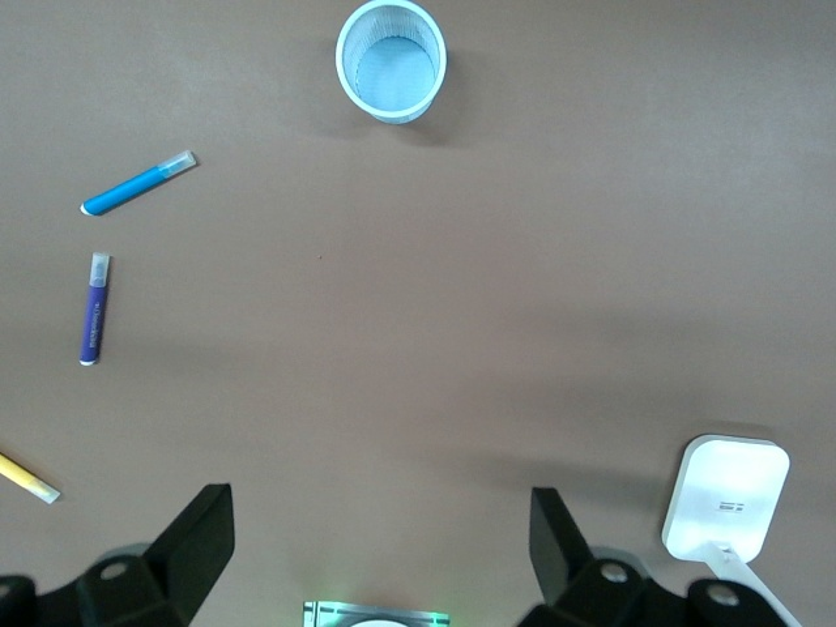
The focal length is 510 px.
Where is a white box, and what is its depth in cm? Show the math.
Location: (725, 497)
Edges: (705, 562), (743, 438)
Apparent span = √((743 - 705)² + (562 - 438)²) = 130 px
Real span ≈ 16.0 cm
Depth = focal length × real span / apparent span = 510 × 16.0 / 130 = 62.8 cm
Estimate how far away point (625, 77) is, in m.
0.49
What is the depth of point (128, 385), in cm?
58.8
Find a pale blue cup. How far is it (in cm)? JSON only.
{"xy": [389, 60], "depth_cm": 49.0}
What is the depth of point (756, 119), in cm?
50.4
